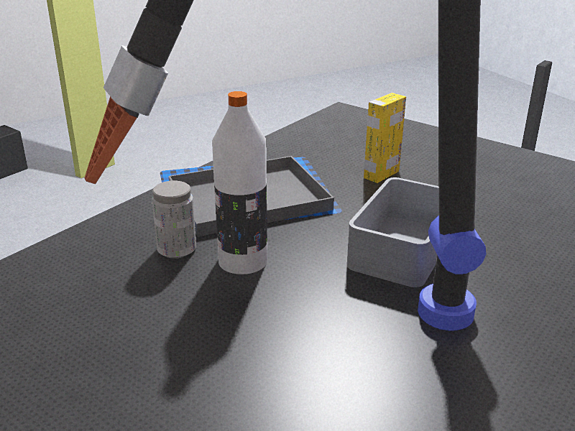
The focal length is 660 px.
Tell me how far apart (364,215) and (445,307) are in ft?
0.810

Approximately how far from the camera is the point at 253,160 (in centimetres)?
106.0

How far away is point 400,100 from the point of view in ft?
4.685

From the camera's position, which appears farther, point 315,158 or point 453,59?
point 315,158

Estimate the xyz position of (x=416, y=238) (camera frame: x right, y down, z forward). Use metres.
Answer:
(0.245, 0.043, 1.261)

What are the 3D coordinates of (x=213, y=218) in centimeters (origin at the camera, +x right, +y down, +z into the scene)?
(-14.7, 0.6, 132.2)

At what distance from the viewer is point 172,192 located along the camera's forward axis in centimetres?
115.0

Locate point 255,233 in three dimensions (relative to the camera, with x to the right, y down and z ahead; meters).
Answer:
(-0.054, 0.031, 1.126)

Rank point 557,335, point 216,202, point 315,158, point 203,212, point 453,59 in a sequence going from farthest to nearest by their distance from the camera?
point 315,158 → point 203,212 → point 216,202 → point 557,335 → point 453,59

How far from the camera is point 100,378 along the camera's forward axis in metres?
0.928

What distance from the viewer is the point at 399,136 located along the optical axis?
147.7 centimetres

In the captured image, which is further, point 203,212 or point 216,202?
point 203,212

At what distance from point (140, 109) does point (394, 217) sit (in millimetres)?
647

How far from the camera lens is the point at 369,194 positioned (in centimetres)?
142.6

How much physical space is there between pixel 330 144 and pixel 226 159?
2.126 feet

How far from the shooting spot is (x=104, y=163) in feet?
2.893

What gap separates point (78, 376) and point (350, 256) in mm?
488

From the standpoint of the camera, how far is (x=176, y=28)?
2.742 ft

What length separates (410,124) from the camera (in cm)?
178.7

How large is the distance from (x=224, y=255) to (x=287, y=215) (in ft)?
0.709

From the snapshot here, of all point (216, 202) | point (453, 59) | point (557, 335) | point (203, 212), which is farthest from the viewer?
point (203, 212)

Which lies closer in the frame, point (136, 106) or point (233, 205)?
point (136, 106)

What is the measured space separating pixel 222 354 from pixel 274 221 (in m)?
0.402
